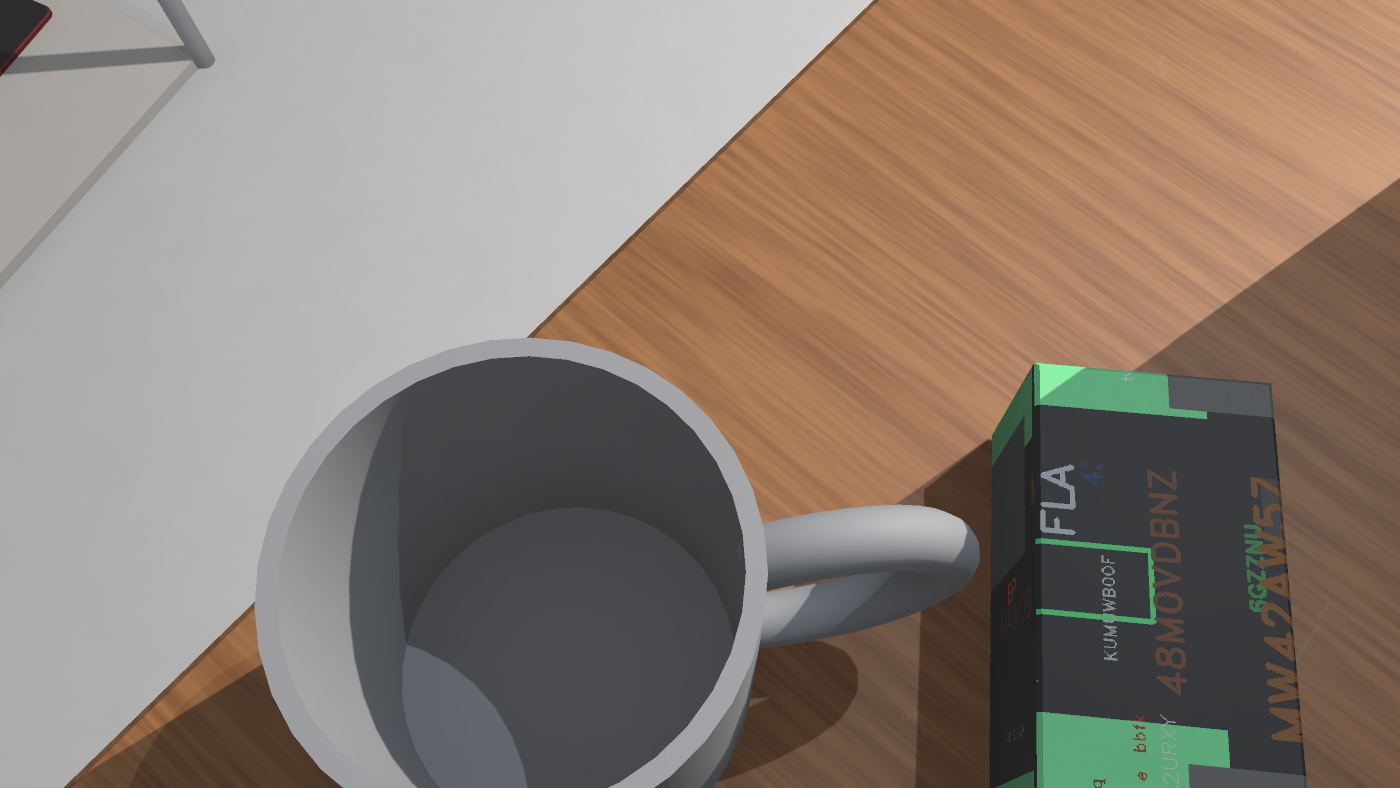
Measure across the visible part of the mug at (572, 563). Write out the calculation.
True size: about 10.6 cm
Edges: (258, 563), (978, 563)
Size in the image = 978 - 258 = 720 px
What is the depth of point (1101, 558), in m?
0.206
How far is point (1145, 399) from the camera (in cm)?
21.7
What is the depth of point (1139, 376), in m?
0.219
